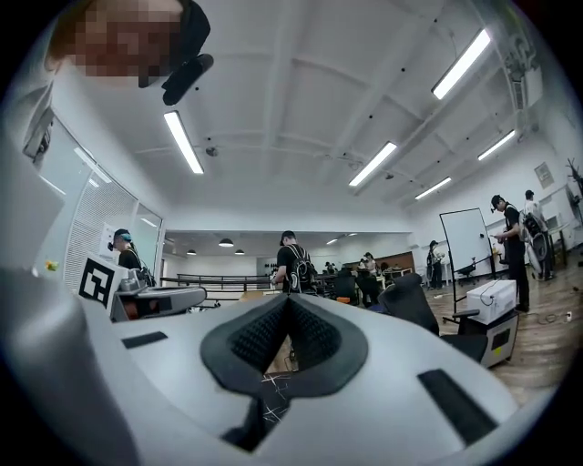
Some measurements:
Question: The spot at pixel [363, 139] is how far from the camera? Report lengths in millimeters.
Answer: 2526 mm

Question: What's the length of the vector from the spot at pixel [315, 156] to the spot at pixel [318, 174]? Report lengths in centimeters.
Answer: 150.7 cm

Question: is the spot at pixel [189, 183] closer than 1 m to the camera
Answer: No

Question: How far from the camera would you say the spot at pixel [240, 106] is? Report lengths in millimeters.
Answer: 1894 mm

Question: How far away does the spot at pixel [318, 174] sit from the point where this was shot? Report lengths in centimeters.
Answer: 362.4 cm

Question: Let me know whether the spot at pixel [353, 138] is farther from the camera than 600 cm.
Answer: No

